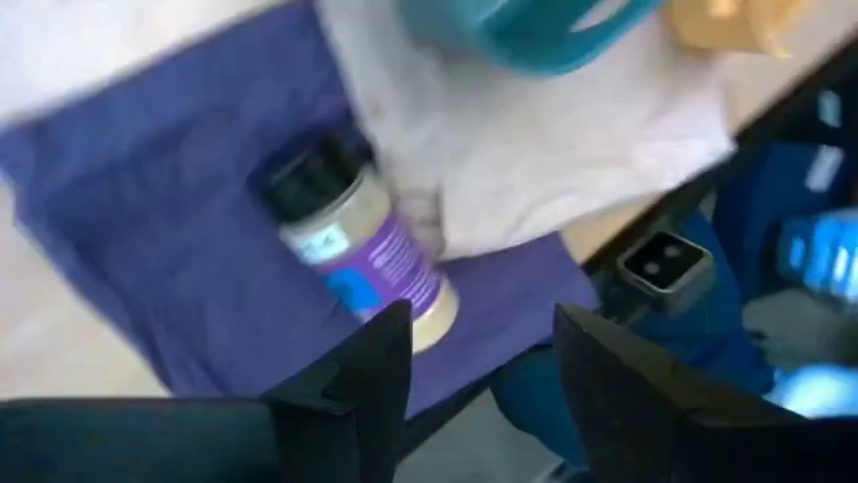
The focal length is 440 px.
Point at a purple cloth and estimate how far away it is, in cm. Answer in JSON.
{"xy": [141, 212], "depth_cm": 18.2}
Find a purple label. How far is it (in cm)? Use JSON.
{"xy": [385, 273], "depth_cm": 19.3}
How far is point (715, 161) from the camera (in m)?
0.290
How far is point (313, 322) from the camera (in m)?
0.234
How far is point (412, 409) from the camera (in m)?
0.279
